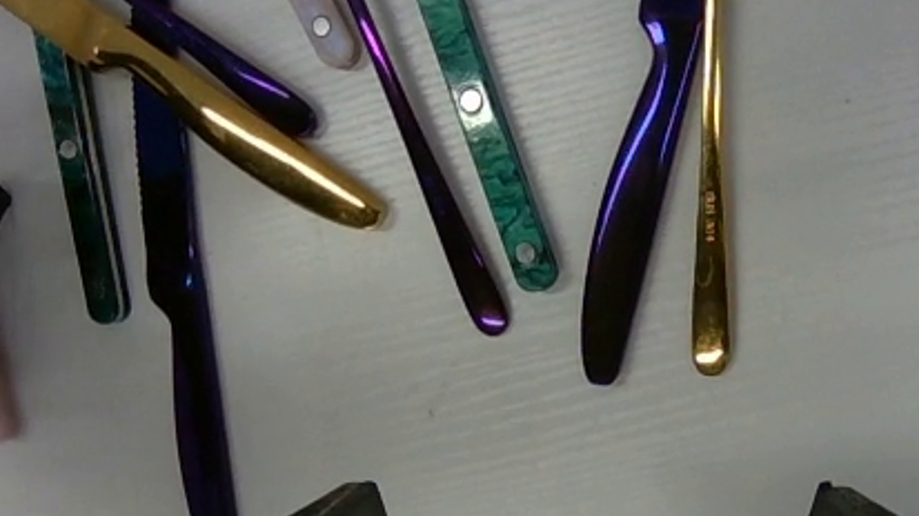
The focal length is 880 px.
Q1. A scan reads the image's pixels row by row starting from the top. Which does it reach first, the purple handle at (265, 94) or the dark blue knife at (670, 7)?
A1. the dark blue knife

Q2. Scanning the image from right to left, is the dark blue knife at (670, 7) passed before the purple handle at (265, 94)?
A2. yes

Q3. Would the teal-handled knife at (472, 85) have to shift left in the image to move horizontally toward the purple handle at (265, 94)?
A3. yes

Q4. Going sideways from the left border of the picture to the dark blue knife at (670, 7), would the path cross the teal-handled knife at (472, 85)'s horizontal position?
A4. yes

